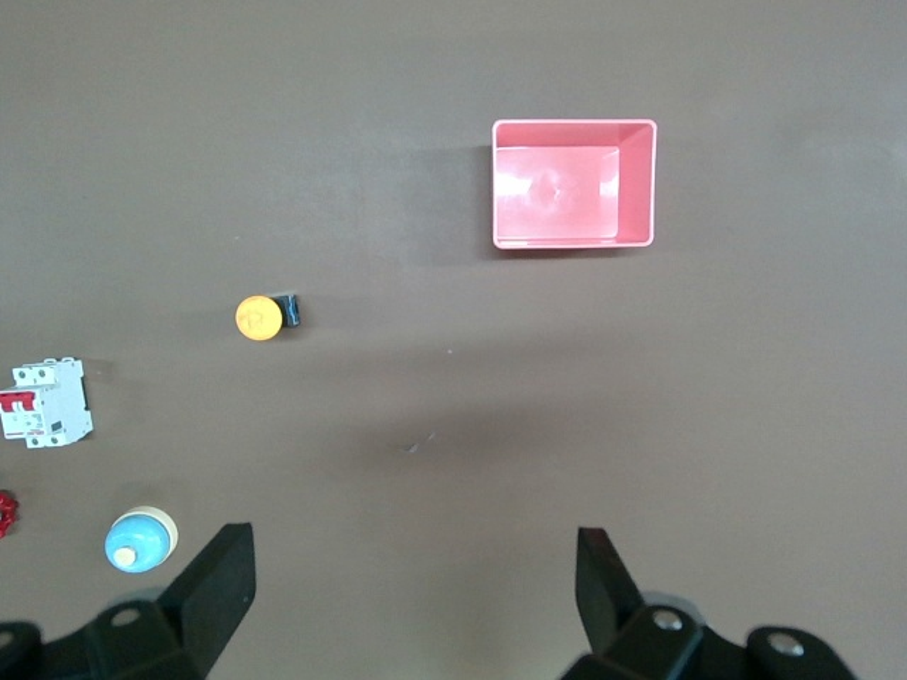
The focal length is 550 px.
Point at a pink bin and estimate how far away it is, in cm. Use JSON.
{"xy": [574, 180], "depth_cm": 54.4}
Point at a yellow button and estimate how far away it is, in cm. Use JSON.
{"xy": [260, 319], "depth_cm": 46.9}
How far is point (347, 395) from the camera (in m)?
0.563
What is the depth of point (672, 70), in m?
0.534
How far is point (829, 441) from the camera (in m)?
0.605
